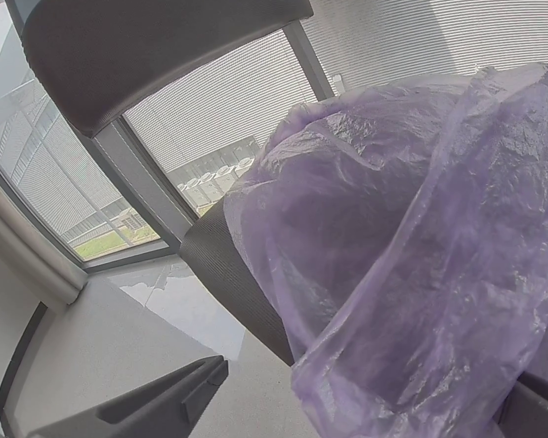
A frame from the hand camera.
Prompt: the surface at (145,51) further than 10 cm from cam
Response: yep

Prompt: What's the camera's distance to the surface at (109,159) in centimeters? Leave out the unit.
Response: 84.1

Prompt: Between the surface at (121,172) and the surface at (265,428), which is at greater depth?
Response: surface at (121,172)

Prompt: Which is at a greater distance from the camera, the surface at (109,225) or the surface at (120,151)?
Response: surface at (109,225)

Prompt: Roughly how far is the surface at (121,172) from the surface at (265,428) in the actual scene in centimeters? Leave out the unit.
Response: 90.0

